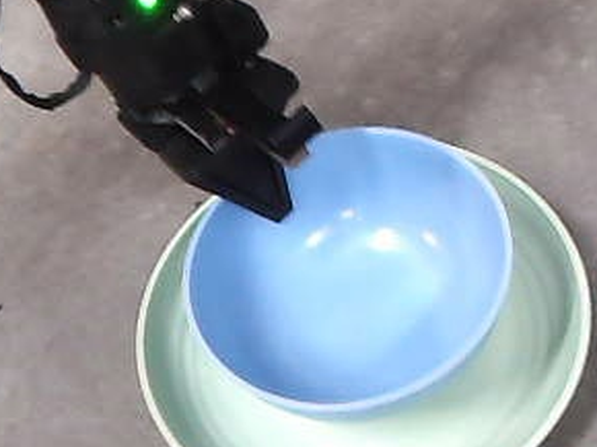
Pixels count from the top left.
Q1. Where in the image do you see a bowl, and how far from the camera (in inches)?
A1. x=348, y=270, 17.5 in

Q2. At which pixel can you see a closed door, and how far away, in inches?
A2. I'd need a view that shows the closed door, and this one doesn't.

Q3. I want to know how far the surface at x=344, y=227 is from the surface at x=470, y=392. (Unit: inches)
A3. ~3.8 in

